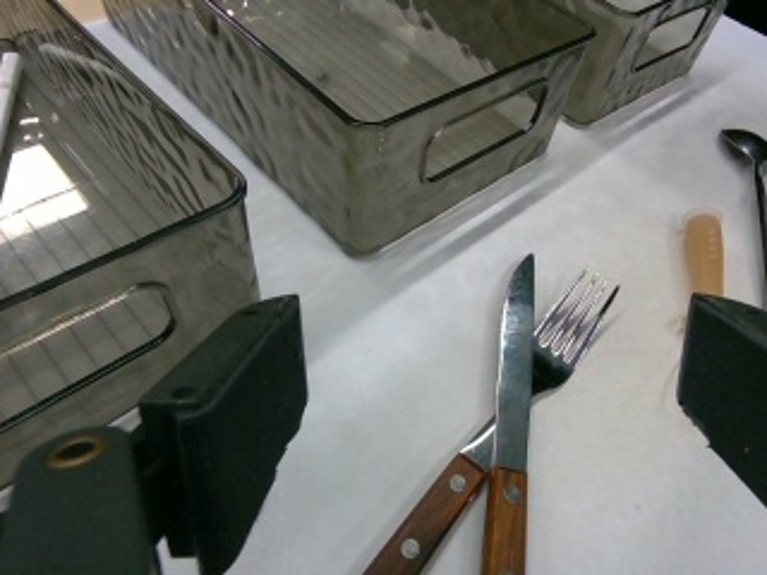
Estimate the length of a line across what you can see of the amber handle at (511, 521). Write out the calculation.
Actual span ≈ 1.3 cm
Endpoints: (487, 520), (525, 523)
Span in the image = √((525 - 487)² + (523 - 520)²) = 38 px
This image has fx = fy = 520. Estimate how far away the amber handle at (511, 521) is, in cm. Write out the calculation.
Distance = focal length × actual span / span in the image = 520 × 1.3 / 38 = 17.8 cm
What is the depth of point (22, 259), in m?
0.214
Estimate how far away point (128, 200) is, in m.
0.242
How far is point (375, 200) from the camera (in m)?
0.219
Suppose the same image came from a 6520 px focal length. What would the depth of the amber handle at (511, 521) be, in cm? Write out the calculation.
Distance = focal length × actual span / span in the image = 6520 × 1.3 / 38 = 223.1 cm
